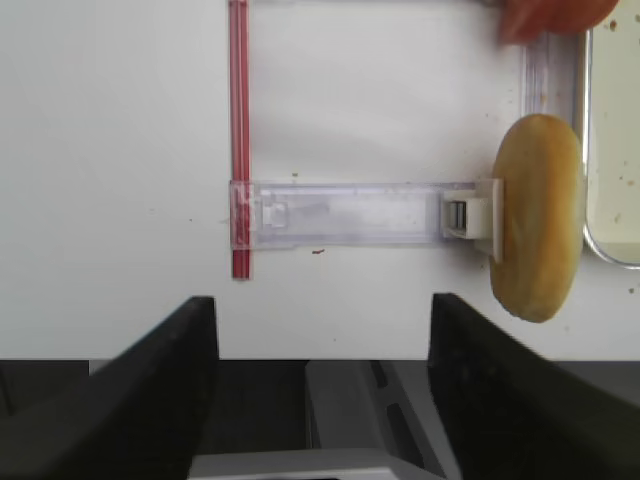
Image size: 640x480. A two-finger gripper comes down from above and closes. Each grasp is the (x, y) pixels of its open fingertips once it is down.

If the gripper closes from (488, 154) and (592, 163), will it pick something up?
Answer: Yes

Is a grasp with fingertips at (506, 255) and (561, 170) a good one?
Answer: No

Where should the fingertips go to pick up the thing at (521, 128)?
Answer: [[478, 297], [590, 126]]

